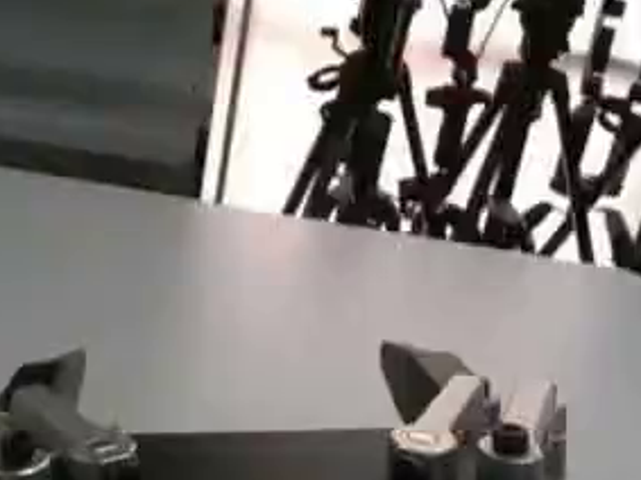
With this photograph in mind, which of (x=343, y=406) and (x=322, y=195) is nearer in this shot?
(x=343, y=406)

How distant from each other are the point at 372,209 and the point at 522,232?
301 mm

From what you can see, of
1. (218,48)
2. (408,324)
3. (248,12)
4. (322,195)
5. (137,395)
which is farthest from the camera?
(248,12)

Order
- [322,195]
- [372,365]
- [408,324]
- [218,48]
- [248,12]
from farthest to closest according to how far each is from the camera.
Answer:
[248,12] → [322,195] → [218,48] → [408,324] → [372,365]

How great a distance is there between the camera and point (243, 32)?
1.473 m

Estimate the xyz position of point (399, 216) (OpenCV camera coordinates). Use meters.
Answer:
(0.125, -0.040, 1.251)

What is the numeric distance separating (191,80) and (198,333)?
1047 millimetres

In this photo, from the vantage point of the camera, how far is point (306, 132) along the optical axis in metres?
1.562

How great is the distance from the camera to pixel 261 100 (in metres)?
1.530

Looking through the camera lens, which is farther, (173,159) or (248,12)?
(248,12)

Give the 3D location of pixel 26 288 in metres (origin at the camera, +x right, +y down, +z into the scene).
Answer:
(-0.188, 0.031, 0.461)

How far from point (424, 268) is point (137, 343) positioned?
0.277 metres

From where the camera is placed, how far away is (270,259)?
1.916 ft

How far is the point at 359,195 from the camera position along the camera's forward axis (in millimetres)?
1159

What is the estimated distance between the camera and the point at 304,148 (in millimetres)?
1567

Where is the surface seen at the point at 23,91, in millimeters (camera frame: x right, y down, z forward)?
(-501, -250, 1209)

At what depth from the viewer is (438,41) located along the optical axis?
5.052 ft

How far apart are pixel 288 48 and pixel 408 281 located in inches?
40.59

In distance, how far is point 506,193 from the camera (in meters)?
1.316

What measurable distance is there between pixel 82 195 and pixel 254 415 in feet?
1.087

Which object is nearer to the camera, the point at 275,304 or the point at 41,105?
the point at 275,304

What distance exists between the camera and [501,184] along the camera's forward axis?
1.309 metres

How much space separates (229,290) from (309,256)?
104 mm
